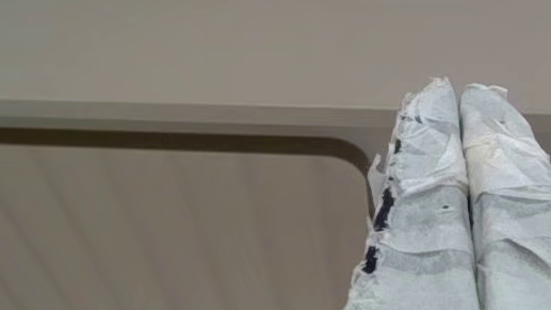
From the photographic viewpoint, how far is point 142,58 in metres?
0.454

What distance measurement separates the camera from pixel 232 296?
53.9cm

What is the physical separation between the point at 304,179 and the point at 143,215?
12.0cm

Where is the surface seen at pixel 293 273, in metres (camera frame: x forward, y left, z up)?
(0.504, -0.015, -0.084)

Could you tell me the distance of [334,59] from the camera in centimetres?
42.7

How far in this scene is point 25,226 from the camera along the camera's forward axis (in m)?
0.518

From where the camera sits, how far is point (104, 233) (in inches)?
20.00

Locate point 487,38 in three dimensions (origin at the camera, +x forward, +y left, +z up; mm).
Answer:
(421, -133, 73)

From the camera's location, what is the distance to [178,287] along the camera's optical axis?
21.33 inches

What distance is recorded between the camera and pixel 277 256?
49.2 cm

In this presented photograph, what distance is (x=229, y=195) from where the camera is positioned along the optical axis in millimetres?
457

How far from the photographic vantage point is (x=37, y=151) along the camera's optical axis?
1.508 feet

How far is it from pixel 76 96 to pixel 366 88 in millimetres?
170

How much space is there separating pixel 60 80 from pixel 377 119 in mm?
195

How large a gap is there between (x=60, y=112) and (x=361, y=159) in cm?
18.0

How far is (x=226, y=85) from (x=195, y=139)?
0.127 feet

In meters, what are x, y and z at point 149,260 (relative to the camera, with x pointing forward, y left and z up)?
(0.522, 0.087, -0.075)
